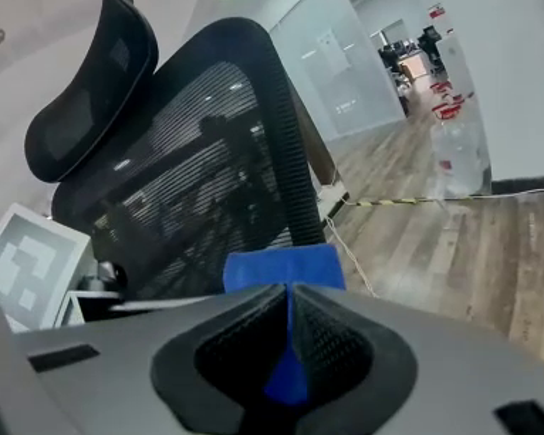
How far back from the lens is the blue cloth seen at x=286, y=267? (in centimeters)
around 16.2cm
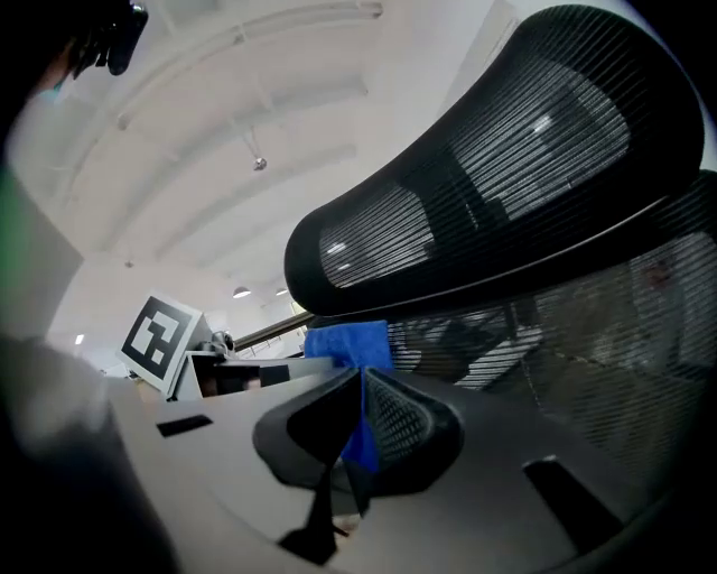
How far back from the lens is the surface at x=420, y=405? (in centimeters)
around 6.0cm
